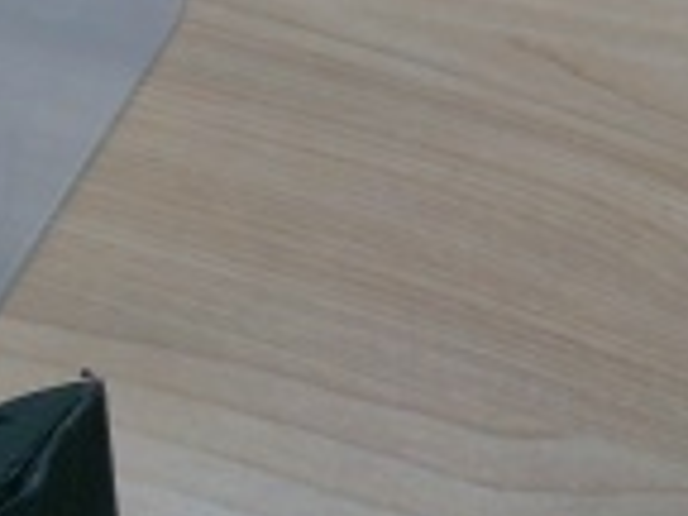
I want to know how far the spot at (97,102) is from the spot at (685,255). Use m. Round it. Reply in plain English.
Straight-line distance, the spot at (97,102) to the spot at (685,255): 0.12 metres.
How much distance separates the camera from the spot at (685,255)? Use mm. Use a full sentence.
The spot at (685,255) has a depth from the camera of 193 millimetres.
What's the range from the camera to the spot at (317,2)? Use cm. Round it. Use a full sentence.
Looking through the camera, the spot at (317,2) is about 24 centimetres away.
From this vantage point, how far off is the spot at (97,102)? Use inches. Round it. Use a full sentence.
Seen from the camera, the spot at (97,102) lies at a depth of 9 inches.
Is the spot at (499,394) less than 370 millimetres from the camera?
yes
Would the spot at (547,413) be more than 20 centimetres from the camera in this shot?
no
